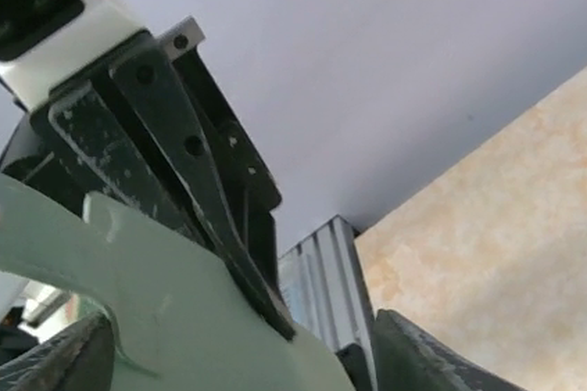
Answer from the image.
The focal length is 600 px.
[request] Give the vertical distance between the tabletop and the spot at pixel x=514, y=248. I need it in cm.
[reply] 0.0
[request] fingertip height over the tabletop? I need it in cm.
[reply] 39.7
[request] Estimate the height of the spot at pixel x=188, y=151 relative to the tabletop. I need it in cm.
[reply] 39.7
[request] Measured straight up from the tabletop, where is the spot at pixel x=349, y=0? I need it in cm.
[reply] 21.6
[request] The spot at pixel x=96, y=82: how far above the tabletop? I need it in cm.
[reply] 43.7
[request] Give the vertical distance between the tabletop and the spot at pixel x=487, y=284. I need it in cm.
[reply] 0.0
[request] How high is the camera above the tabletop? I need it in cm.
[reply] 47.9
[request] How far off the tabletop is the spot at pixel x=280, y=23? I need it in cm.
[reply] 25.2
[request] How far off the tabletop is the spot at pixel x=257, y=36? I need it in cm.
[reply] 25.9
